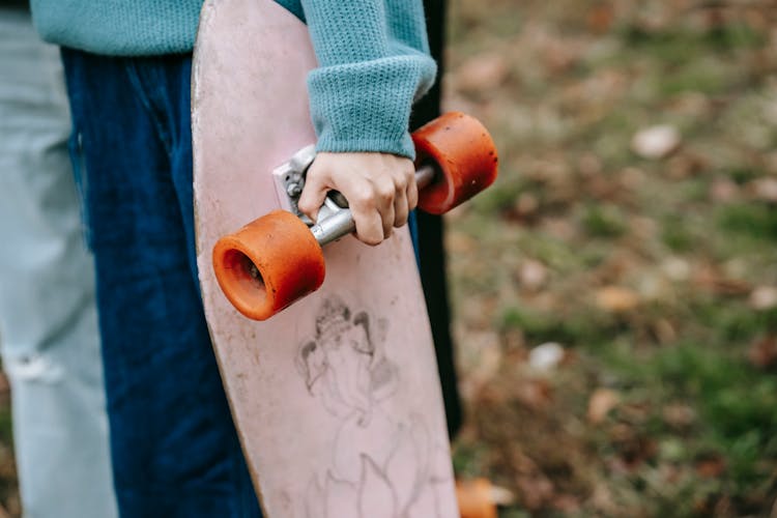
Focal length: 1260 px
<question>how wide the knit sweater cuff located at (368, 103) is? Roughly is fine. Tell me briefly.</question>
<answer>Looks like 9 cm.</answer>
<question>What's your best estimate of how long the skateboard truck located at (299, 240) is? Roughly is fine. Tell me briefly.</question>
<answer>Maybe 22 cm.</answer>
<question>The orange wheel located at (268, 264) — how wide is it in reality? Roughly is fine. Tell me briefly.</question>
<answer>That'd be about 6 cm.</answer>
